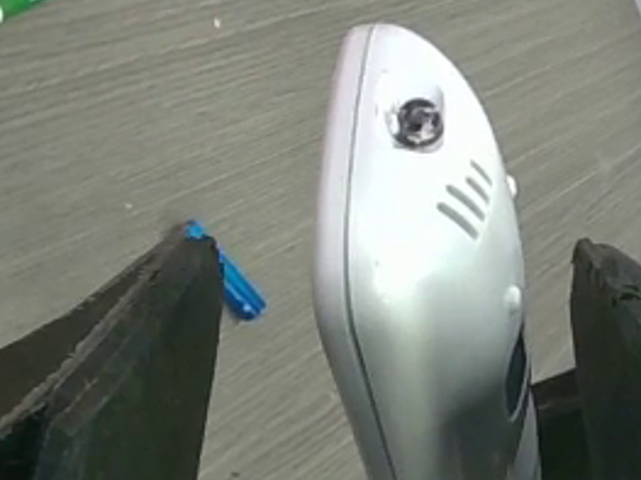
Input: Can you measure pixel [371, 52] to pixel [203, 293] in cm? A rough figure will do. Format: JSON
Output: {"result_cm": 5}
Input: Can you measure pixel [549, 471] to pixel [123, 430] in cm? A rough figure will do. Format: JSON
Output: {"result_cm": 12}
Input: Can you measure pixel [98, 130] to pixel [447, 88] in cm? A rough figure will do. Format: JSON
Output: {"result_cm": 25}
Input: How far back from the lens is pixel [98, 130] in cm? A rough figure will do. Format: JSON
Output: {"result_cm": 34}
